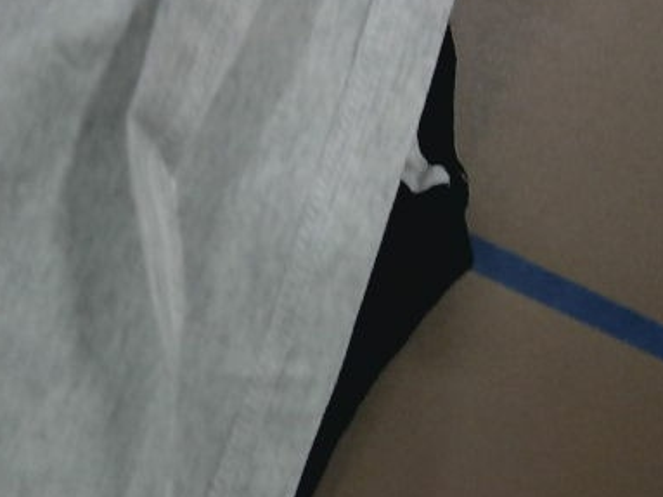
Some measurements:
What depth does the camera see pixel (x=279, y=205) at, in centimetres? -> Depth: 20.8 centimetres.
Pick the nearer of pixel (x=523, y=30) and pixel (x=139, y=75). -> Should be pixel (x=139, y=75).
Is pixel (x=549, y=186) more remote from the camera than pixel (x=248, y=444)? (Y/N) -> Y
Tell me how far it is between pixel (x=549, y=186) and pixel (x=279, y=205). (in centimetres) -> ~8.1 centimetres
